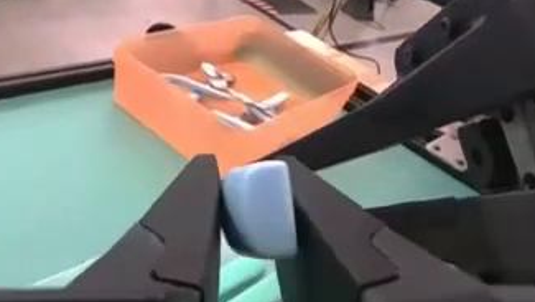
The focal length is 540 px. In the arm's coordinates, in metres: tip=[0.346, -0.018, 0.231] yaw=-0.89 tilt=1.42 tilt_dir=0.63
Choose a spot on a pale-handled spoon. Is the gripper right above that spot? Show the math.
Pale-handled spoon: at (259, 207)
Spot straight below the gripper: below the picture
Gap right in the picture ≈ -0.003 m
Gap up in the picture ≈ -0.021 m, after correcting for the viewing angle (in raw pixels, the point is above the landing spot)
Picture right, in the arm's axes = (cos(yaw), sin(yaw)) = (cos(-0.89), sin(-0.89)) = (0.629, -0.777)
Picture up, in the arm's axes = (-sin(yaw), cos(yaw)) = (0.777, 0.629)
Move = gap right × picture right + gap up × picture up = -0.003 × (0.629, -0.777) + (-0.021) × (0.777, 0.629) = (-0.018, -0.011) m
New position = tip + move = (0.346, -0.018) + (-0.018, -0.011) = (0.328, -0.029) m
Distance to move = √((-0.018)² + (-0.011)²) = 0.021 m
Lined up (within 0.02 m)? 0.021 ≥ 0.02, so no
